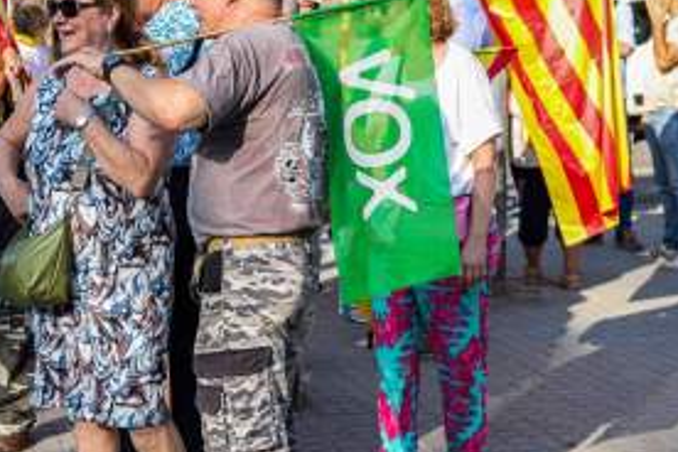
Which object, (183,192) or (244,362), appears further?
(183,192)

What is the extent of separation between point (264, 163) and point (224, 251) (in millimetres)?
250

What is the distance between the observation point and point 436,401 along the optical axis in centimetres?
832

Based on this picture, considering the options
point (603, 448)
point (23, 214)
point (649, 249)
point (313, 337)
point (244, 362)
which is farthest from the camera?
point (649, 249)

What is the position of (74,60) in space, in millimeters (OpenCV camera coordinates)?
(-691, -434, 5003)

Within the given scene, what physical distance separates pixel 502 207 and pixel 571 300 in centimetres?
125

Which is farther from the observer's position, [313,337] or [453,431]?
[313,337]

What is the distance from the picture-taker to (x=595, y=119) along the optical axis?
26.1 ft

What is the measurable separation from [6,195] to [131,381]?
947 millimetres

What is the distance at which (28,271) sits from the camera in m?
5.22

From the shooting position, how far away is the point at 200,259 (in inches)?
194

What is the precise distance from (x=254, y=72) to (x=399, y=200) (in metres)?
0.75

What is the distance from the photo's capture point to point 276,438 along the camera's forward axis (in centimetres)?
488

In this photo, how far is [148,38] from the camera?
586cm

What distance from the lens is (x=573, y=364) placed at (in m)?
9.20

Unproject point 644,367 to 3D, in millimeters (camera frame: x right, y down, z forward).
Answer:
(1443, 667, 9128)

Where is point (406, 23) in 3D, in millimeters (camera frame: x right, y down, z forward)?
(186, -558, 5294)

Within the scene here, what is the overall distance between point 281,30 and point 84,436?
1.36 metres

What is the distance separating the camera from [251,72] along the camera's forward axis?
15.5 ft

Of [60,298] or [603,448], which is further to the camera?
[603,448]

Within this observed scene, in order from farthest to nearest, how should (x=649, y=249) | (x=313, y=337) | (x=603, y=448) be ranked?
(x=649, y=249) > (x=313, y=337) > (x=603, y=448)

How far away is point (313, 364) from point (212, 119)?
14.7ft

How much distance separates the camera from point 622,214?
1377 centimetres
